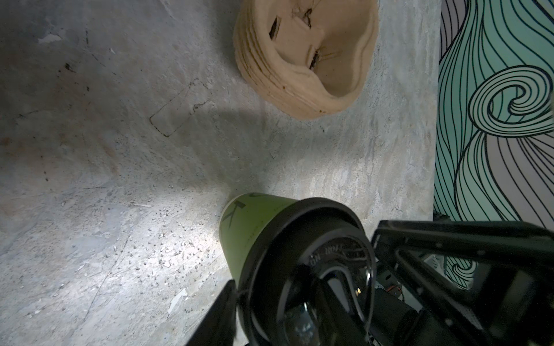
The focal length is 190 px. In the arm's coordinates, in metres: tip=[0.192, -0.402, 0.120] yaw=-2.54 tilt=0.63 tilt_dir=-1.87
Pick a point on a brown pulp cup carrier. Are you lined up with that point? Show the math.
Brown pulp cup carrier: pixel (304, 43)
Spot straight below the gripper: (273, 286)
Gap right in the picture ≈ 0.076 m
Gap up in the picture ≈ 0.157 m
Picture right, in the arm's axes = (cos(yaw), sin(yaw)) = (cos(-2.54), sin(-2.54)) = (-0.824, -0.566)
Picture up, in the arm's axes = (-sin(yaw), cos(yaw)) = (0.566, -0.824)
Move = gap right × picture right + gap up × picture up = 0.076 × (-0.824, -0.566) + 0.157 × (0.566, -0.824) = (0.026, -0.172) m
New position = tip + move = (0.192, -0.402) + (0.026, -0.172) = (0.218, -0.574) m
Distance to move = √(0.026² + (-0.172)²) = 0.174 m
Lined up (within 0.02 m)? 0.174 ≥ 0.02, so no
